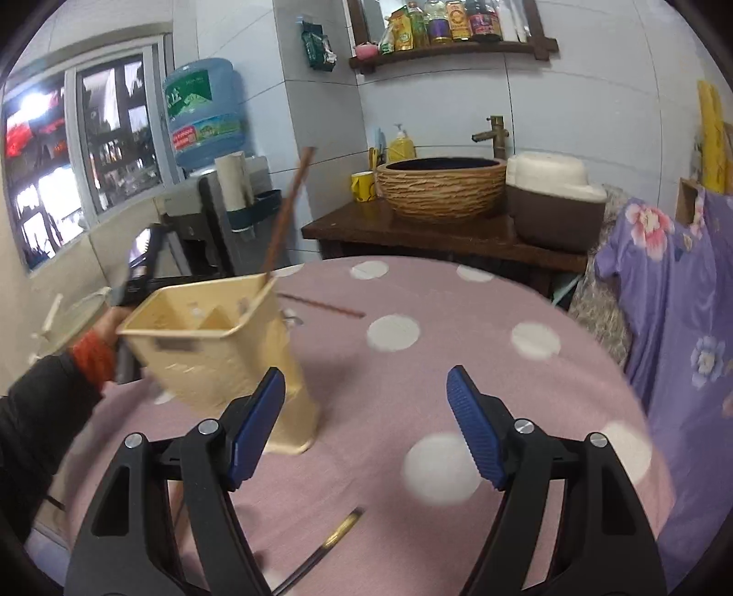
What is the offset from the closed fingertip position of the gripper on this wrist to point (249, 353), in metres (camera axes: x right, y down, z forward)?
(-0.073, -0.001, 0.033)

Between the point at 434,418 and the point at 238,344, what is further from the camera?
the point at 434,418

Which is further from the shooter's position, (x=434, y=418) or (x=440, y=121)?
(x=440, y=121)

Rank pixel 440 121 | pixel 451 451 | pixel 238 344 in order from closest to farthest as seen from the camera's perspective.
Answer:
pixel 238 344, pixel 451 451, pixel 440 121

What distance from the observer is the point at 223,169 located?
0.66 meters

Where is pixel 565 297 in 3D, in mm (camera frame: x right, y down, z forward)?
(463, 0, 536)

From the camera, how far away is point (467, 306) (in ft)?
1.28

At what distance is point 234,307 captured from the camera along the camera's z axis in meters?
0.23

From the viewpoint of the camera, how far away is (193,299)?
22.6 centimetres

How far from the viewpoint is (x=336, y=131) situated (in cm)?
89.3

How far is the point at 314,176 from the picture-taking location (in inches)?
33.98

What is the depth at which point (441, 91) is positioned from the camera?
0.79 m

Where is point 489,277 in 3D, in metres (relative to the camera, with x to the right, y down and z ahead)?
(0.208, -0.034, 0.444)

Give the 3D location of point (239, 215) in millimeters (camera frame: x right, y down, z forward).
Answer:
(-367, -237, 741)

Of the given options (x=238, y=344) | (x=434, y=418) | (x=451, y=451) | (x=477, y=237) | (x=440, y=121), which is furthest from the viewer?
(x=440, y=121)

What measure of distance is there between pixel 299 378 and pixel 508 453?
20.3 centimetres

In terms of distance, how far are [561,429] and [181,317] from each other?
1.273ft

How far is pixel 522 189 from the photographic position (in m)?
0.46

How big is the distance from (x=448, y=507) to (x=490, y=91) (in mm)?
1079

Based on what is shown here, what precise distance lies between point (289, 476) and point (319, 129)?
0.95 meters

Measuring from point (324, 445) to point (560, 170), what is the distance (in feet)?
1.86

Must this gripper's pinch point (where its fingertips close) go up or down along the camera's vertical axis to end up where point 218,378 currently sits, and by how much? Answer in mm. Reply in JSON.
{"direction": "down", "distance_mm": 22}

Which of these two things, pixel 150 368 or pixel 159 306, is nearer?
pixel 150 368

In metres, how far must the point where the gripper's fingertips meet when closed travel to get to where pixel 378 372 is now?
0.19

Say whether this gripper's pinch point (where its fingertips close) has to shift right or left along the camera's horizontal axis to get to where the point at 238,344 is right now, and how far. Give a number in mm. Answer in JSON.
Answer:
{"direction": "left", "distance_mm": 77}

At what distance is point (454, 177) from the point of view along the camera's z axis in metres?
0.58

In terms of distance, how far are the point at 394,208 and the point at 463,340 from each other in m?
0.51
